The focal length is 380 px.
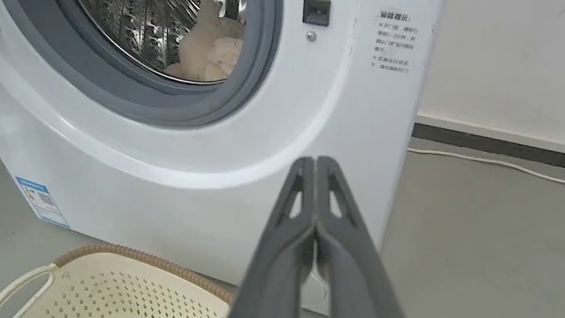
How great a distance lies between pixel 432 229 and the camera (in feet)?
2.413

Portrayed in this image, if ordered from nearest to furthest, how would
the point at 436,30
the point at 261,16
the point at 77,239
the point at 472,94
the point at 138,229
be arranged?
the point at 436,30 → the point at 261,16 → the point at 138,229 → the point at 77,239 → the point at 472,94

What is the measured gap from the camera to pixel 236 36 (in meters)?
0.563

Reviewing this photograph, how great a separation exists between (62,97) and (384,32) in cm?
42.6

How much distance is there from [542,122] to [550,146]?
6.1 centimetres

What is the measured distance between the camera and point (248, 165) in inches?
17.68

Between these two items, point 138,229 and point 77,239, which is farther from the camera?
point 77,239

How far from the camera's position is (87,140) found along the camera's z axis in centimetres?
52.8

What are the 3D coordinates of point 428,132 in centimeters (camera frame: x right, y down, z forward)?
(36.1, -6.6, 91.8)

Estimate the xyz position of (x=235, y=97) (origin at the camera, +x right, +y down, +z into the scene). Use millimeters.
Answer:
(-48, -64, 394)

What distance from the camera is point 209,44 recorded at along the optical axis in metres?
0.560

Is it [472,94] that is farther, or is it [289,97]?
[472,94]

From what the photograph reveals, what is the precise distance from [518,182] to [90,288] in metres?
0.847

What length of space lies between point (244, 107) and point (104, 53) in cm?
23.9

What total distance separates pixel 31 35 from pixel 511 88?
0.860 metres

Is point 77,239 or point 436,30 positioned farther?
point 77,239

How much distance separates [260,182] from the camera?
1.415ft

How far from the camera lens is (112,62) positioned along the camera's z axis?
20.24 inches

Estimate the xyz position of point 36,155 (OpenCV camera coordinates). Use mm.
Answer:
(-364, -6, 578)

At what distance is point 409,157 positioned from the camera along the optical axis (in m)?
0.886

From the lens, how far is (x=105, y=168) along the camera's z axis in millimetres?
531

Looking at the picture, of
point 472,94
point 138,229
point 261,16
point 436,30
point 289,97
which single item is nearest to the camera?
point 436,30

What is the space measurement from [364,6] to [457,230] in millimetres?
596
